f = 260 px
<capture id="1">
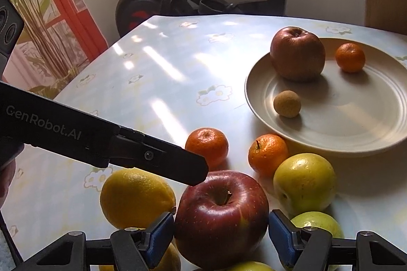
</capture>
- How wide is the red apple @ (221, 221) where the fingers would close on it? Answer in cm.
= 5.5
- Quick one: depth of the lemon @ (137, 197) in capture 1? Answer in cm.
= 17.9
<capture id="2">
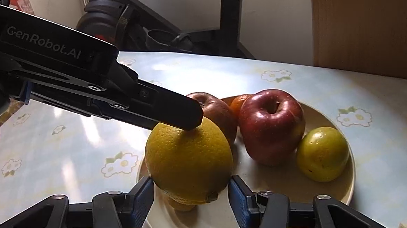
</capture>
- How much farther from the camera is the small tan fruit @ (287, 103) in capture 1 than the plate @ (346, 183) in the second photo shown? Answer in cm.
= 5.9
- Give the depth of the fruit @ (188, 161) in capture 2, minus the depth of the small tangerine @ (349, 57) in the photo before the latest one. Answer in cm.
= -12.8
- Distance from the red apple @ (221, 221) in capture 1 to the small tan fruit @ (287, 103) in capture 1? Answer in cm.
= 15.3
